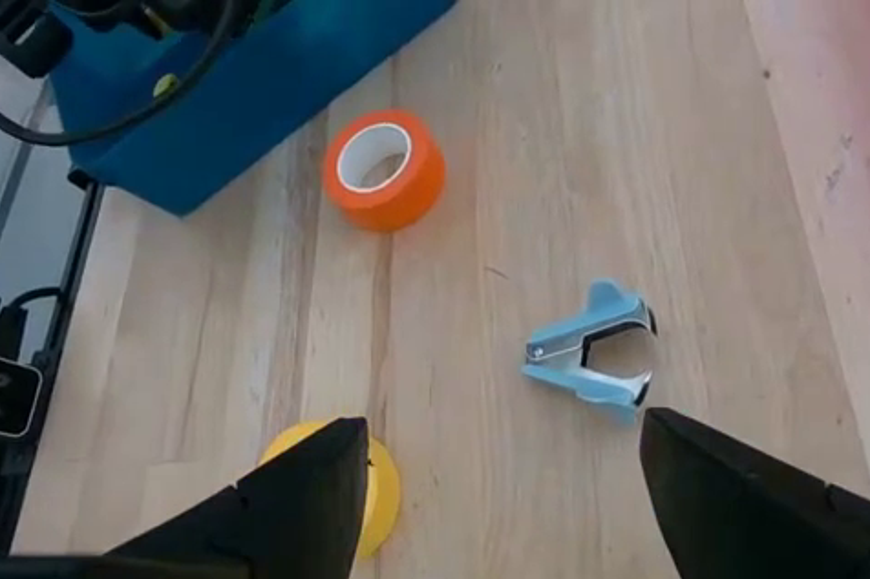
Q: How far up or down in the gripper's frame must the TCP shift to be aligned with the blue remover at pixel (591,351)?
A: 0.04 metres down
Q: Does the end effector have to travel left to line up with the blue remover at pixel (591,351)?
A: No
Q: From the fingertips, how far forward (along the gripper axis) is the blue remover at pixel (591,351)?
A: About 0.14 metres
